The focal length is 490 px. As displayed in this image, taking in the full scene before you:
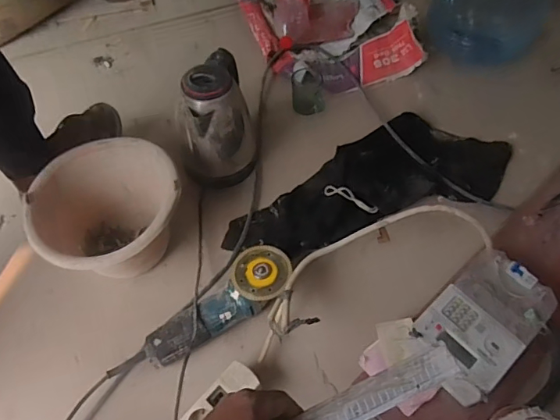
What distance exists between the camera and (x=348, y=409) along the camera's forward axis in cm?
42.0

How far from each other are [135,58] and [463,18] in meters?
0.80

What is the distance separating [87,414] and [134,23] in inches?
38.75

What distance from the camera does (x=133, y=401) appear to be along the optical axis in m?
0.75

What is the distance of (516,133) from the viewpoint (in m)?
1.06

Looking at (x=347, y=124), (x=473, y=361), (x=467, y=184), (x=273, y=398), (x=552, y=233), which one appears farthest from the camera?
(x=347, y=124)

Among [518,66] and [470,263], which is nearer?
[470,263]

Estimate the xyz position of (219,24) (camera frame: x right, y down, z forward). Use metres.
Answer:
(-0.161, -0.489, 1.281)

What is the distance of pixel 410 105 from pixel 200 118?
0.53 metres

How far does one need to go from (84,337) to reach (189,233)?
25.6 cm

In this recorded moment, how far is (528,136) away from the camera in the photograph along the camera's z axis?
1.04 metres

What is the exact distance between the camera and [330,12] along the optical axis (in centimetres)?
124.8

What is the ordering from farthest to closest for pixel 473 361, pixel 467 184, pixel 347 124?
pixel 347 124 → pixel 467 184 → pixel 473 361

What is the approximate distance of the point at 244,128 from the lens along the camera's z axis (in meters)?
0.94

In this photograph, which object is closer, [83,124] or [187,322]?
[187,322]

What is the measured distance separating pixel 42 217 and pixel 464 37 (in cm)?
98.9

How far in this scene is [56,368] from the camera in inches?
31.98

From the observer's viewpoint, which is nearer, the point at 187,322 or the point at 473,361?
the point at 473,361

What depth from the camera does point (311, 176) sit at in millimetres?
1000

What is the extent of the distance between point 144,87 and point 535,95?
35.97 inches

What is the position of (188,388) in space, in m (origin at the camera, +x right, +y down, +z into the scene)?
(-0.146, 0.284, 0.774)

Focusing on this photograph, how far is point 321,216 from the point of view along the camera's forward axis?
921 mm

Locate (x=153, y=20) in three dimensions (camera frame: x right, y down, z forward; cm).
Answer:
(-33.8, -50.6, 129.8)
